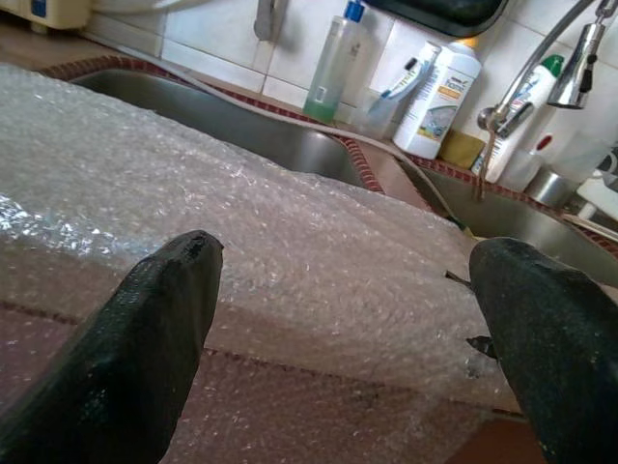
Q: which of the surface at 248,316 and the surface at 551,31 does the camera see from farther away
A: The surface at 551,31
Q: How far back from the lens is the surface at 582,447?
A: About 2.6 inches
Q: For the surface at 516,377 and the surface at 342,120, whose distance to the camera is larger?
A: The surface at 342,120
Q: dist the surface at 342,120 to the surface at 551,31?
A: About 15.7 inches
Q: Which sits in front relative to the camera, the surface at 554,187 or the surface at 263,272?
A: The surface at 263,272
